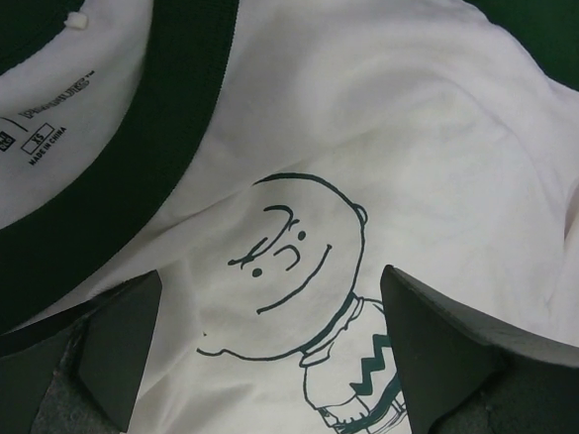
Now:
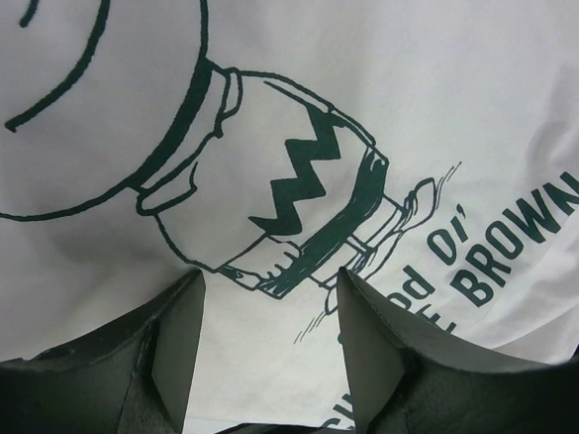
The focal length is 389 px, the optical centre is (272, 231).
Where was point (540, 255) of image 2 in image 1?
out of view
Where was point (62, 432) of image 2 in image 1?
on the gripper
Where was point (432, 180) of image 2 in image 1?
hidden
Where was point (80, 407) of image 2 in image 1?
on the gripper
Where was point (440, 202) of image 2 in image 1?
hidden
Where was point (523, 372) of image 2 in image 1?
on the gripper
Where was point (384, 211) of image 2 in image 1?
hidden
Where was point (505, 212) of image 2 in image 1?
hidden
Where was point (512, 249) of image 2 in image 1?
hidden
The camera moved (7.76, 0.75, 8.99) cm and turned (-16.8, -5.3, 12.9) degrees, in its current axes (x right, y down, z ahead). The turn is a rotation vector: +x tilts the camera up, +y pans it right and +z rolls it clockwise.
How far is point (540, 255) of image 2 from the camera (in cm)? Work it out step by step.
Same point in image 1: out of view, so can't triangulate
Depth ~ 25.4 cm
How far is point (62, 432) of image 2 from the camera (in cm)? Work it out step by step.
Same point in image 1: it moves with the camera, so can't triangulate
Depth ~ 5.6 cm
